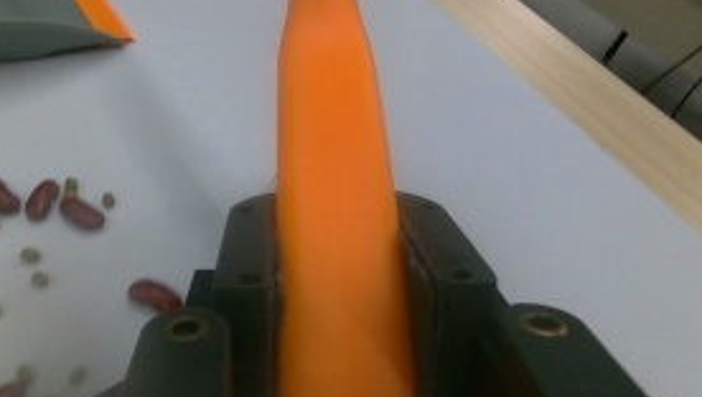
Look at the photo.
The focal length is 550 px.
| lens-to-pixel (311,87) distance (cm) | 9.5 |
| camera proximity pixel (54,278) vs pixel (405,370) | pixel (405,370) |
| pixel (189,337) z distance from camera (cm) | 6.6 |
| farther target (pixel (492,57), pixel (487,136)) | pixel (492,57) |
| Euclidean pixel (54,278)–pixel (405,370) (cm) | 12.6 |
